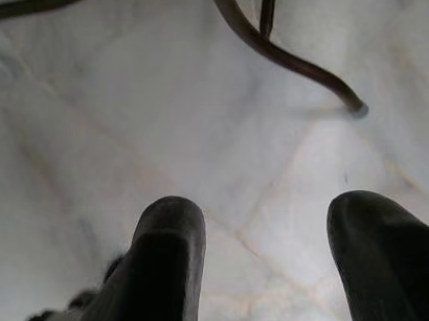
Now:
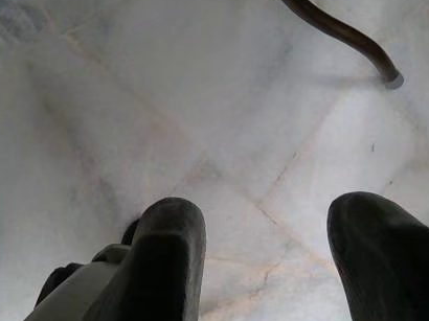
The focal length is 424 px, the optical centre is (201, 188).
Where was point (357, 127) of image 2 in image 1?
[328, 156]
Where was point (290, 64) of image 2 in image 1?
[260, 99]
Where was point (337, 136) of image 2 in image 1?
[309, 166]
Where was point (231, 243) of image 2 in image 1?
[213, 276]
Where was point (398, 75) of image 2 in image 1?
[362, 105]
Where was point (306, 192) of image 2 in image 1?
[283, 222]
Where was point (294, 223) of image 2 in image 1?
[273, 253]
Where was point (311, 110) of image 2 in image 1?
[283, 142]
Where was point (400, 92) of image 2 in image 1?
[366, 121]
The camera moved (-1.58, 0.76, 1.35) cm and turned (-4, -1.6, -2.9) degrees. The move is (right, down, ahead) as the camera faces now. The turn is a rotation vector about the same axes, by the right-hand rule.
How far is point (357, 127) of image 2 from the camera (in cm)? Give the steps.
Match in image 1: (328, 156)
Lens distortion: small
Corrected for the turn = (328, 156) rotated by (4, 1.6, 2.9) degrees = (344, 133)
Parallax in x = 344 - 357 = -13 px
Pixels from centre = 344 - 201 = 143 px
Depth = (focal length * move right - pixels from centre * move ahead) / parallax = (424 * (-1.58) - 143 * 1.35) / (-13) = (-669.92 - 193.05) / (-13) = -862.97 / (-13) = 66.4 cm
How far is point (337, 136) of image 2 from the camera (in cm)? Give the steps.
Match in image 1: (309, 166)
Lens distortion: small
Corrected for the turn = (309, 166) rotated by (4, 1.6, 2.9) degrees = (324, 142)
Parallax in x = 324 - 337 = -13 px
Pixels from centre = 324 - 201 = 123 px
Depth = (focal length * move right - pixels from centre * move ahead) / parallax = (424 * (-1.58) - 123 * 1.35) / (-13) = (-669.92 - 166.05) / (-13) = -835.97 / (-13) = 64.3 cm
